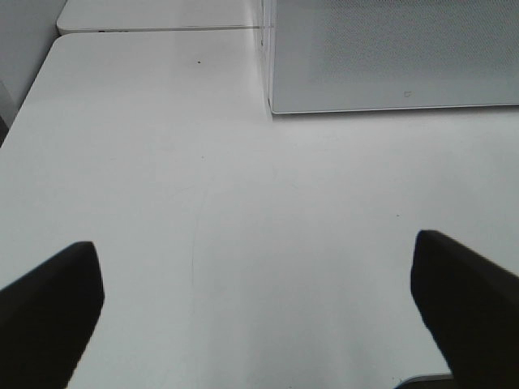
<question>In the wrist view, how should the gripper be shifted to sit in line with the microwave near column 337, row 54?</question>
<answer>Approximately 9.6 cm to the right and 4.0 cm up.</answer>
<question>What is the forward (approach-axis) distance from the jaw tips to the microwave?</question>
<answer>Something like 37.2 cm.</answer>
